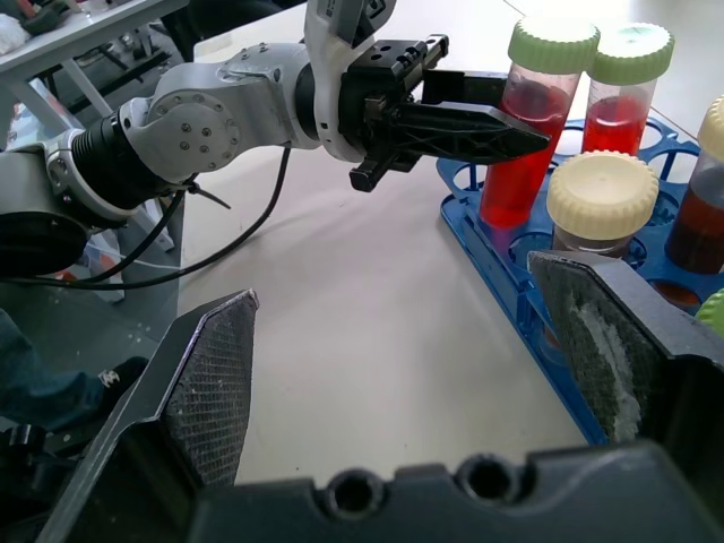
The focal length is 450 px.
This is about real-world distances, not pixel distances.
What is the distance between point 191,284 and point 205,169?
0.093 m

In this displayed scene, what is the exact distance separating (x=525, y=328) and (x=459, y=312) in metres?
0.043

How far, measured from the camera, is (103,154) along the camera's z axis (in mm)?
270

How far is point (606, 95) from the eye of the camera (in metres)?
0.207

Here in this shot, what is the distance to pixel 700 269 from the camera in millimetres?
200

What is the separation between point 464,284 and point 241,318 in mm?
215

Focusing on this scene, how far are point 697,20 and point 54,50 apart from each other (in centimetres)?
121.0

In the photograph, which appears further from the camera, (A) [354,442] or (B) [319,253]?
(B) [319,253]

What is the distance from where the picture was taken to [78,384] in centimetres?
108.9

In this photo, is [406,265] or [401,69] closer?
[401,69]

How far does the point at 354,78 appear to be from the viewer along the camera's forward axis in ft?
0.731

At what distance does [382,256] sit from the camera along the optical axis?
0.315 m

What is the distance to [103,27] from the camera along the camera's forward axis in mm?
1009

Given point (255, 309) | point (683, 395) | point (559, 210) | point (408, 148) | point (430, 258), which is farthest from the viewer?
point (430, 258)

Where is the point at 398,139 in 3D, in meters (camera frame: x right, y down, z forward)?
(0.022, -0.067, 0.227)

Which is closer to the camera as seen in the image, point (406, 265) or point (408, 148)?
point (408, 148)

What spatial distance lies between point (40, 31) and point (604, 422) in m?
1.405

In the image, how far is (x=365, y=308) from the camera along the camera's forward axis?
0.288 m

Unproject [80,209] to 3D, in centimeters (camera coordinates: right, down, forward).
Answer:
(-17.9, -4.0, 28.7)

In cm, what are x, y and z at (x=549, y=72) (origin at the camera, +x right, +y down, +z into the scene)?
(8.0, -8.3, 18.4)

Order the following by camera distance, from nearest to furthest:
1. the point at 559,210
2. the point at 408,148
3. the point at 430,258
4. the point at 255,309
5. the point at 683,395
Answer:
1. the point at 683,395
2. the point at 255,309
3. the point at 559,210
4. the point at 408,148
5. the point at 430,258

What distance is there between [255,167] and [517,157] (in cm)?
27.1

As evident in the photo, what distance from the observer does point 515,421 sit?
0.225m
